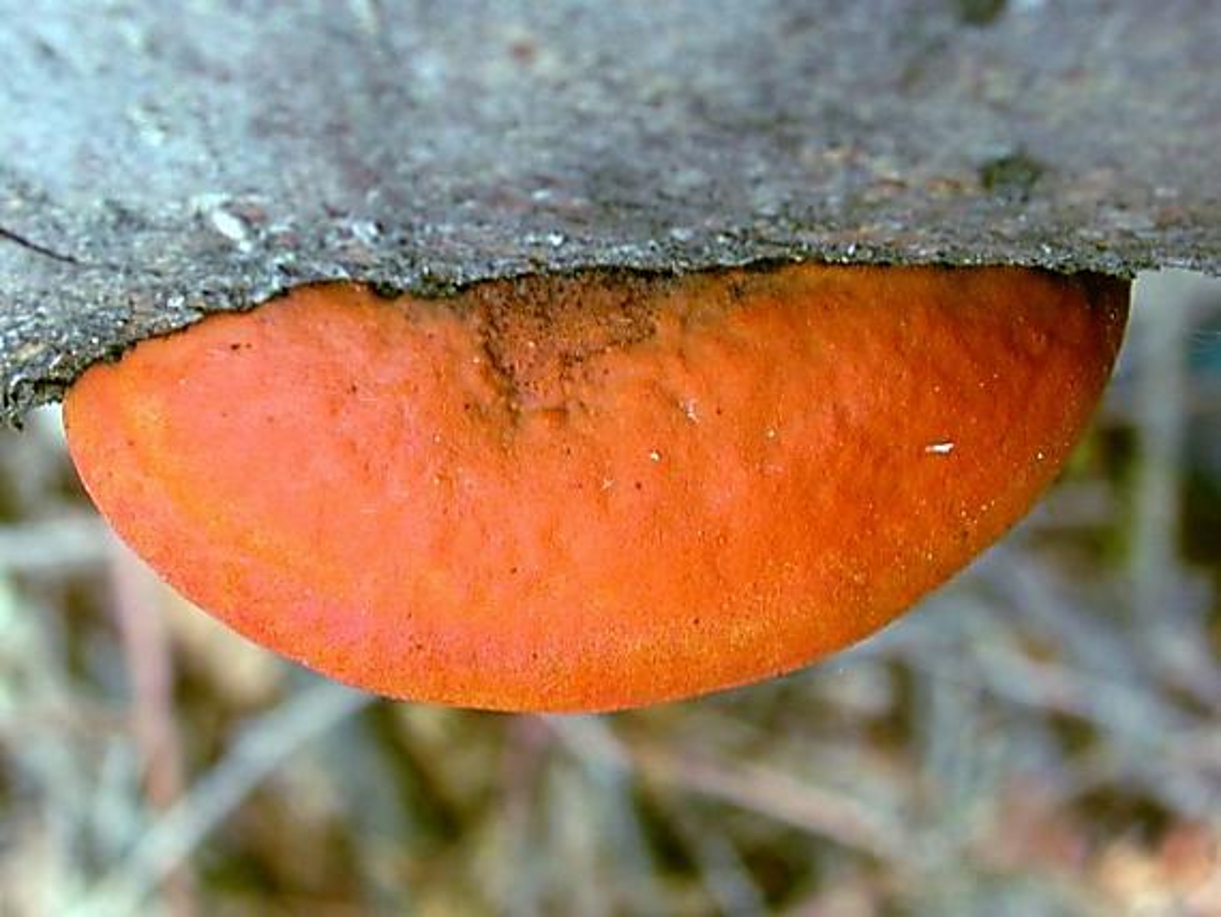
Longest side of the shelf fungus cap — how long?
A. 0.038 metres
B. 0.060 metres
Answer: B.
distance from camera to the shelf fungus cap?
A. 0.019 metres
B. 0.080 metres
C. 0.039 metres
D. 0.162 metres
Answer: D.
